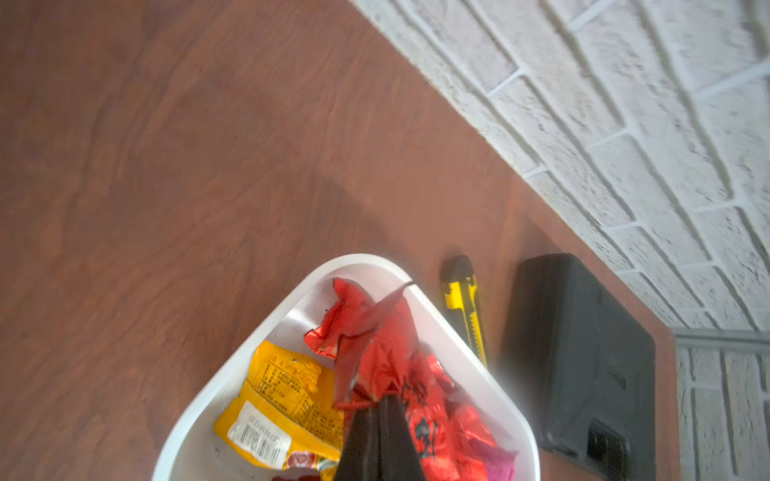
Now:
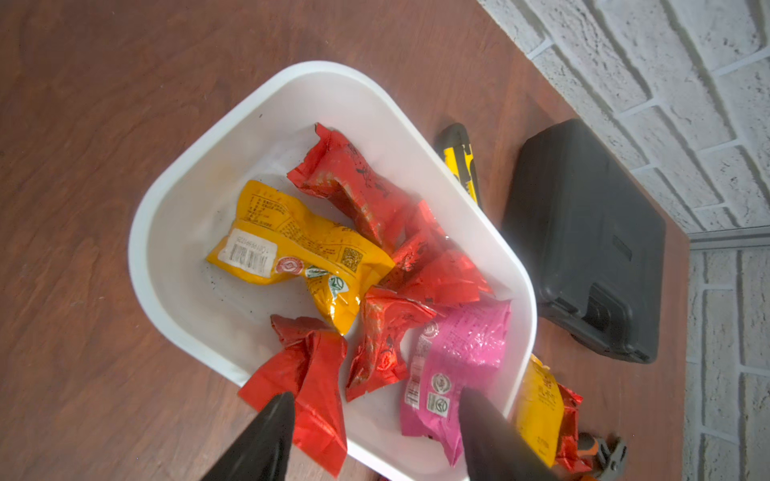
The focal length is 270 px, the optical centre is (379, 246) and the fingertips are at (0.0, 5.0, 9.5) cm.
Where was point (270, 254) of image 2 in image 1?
[283, 447]
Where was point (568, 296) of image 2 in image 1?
[569, 441]
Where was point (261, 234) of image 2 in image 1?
[275, 419]
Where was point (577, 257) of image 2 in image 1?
[576, 397]
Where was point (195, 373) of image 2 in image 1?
out of view
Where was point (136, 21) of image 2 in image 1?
[176, 189]
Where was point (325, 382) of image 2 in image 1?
out of view
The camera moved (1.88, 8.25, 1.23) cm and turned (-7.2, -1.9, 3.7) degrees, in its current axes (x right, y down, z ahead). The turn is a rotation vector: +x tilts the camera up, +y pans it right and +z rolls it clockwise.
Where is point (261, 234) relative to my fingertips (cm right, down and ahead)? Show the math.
Match in image 1: (275, 419)
Lens distortion: small
Corrected for the turn = (275, 419) rotated by (7.2, 1.9, -3.7) degrees = (301, 378)
Shift in y = 378 - 234 = 144 px
Pixels from centre = 378 - 246 = 132 px
Depth = (focal length * move down - pixels from centre * move ahead) / shift = (270 * 8.25 - 132 * 1.23) / 144 = (2227.5 - 162.36) / 144 = 2065.14 / 144 = 14.3 cm
Right of the camera = (x - centre x) * depth / focal length = (261 - 379) * 14.3 / 270 = -6.2 cm
Down from the camera = (y - centre y) * depth / focal length = (234 - 246) * 14.3 / 270 = -0.6 cm
Offset = (right, down, depth) - fingertips = (-6.2, -0.6, 14.3) - (0.0, 5.0, 9.5) = (-6.2, -5.6, 4.8) cm
Between the fingers? no
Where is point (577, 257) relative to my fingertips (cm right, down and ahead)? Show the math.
Match in image 1: (576, 397)
Lens distortion: small, but non-square pixels can throw off triangulation
Estimated depth: about 25.6 cm
Right of the camera = (x - centre x) * depth / focal length = (577 - 379) * 25.6 / 270 = 18.8 cm
Down from the camera = (y - centre y) * depth / focal length = (257 - 246) * 25.6 / 270 = 1.0 cm
Offset = (right, down, depth) - fingertips = (18.8, 1.0, 25.6) - (0.0, 5.0, 9.5) = (18.8, -4.0, 16.1) cm
Between the fingers? no
